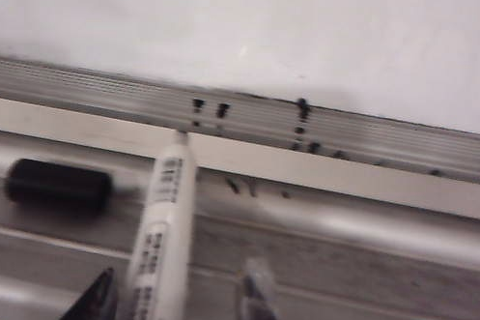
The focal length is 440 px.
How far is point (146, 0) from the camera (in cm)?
14.5
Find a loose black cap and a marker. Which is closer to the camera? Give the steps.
Loose black cap: at (59, 183), depth ≈ 15.0 cm
Marker: at (159, 255), depth ≈ 9.8 cm
Depths: 9.8 < 15.0
Answer: marker
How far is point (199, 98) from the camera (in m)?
0.160
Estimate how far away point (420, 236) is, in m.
0.152
